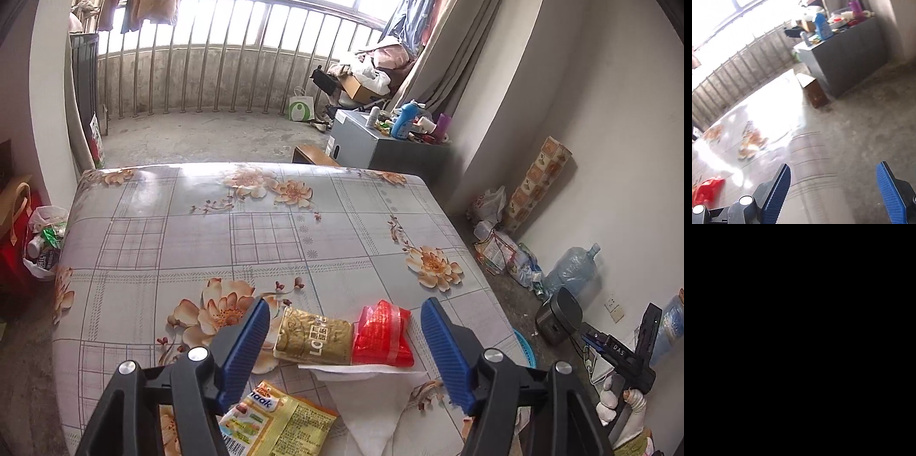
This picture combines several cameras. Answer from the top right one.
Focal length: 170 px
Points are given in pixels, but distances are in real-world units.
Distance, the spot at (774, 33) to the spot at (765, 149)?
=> The direct distance between the spot at (774, 33) and the spot at (765, 149) works out to 216.6 centimetres.
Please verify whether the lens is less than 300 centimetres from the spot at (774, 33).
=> yes
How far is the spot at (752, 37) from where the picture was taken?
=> In camera coordinates, the spot at (752, 37) has a depth of 209.0 centimetres.
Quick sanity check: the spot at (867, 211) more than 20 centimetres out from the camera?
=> yes
